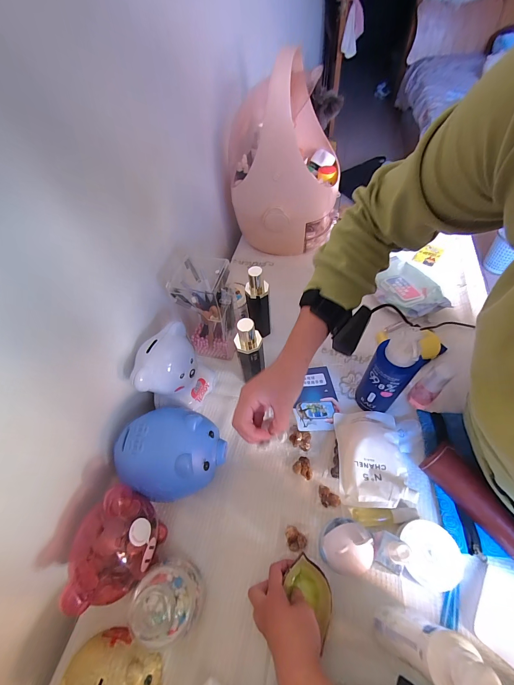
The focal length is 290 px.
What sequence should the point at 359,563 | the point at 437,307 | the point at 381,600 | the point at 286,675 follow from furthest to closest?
the point at 437,307
the point at 381,600
the point at 359,563
the point at 286,675

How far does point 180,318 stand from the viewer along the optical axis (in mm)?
635

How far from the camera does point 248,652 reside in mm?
387

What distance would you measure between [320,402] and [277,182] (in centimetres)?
48.5

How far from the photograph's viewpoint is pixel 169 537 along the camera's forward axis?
1.507 feet

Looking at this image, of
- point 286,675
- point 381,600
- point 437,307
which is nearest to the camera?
point 286,675

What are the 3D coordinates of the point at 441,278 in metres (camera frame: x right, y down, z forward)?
(0.492, -0.171, 0.783)

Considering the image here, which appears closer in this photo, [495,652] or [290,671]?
[290,671]

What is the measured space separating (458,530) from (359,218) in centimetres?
46.5

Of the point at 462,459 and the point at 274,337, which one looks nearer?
the point at 462,459

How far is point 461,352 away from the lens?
1.976ft

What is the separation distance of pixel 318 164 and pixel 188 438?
2.525ft

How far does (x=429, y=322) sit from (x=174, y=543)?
653 millimetres

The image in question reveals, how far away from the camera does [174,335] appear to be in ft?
1.65

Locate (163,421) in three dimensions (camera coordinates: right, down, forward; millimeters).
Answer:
(-142, 120, 446)

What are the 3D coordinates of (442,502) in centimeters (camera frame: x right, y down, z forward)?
(28.4, 24.6, 45.0)

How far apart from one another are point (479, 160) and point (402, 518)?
1.509 feet

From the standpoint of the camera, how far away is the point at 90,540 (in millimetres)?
384

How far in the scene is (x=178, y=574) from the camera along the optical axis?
39.6cm

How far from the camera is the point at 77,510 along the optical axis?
0.42 metres

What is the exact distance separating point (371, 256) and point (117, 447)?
0.45 m

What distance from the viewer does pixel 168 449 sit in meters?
0.42

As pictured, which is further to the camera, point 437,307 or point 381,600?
point 437,307
